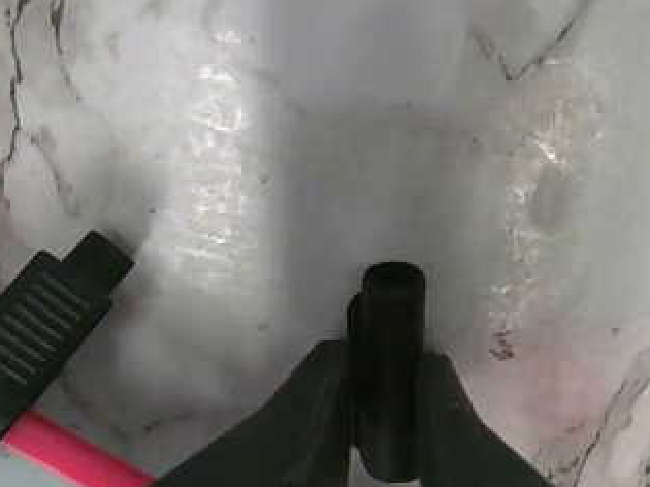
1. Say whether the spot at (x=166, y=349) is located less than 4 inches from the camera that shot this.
no
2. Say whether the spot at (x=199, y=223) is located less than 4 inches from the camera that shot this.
no
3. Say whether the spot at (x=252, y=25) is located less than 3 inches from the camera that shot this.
no
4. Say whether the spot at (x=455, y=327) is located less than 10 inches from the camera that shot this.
yes
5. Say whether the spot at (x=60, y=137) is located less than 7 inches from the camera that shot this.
yes
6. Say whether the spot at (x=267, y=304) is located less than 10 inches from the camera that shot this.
yes
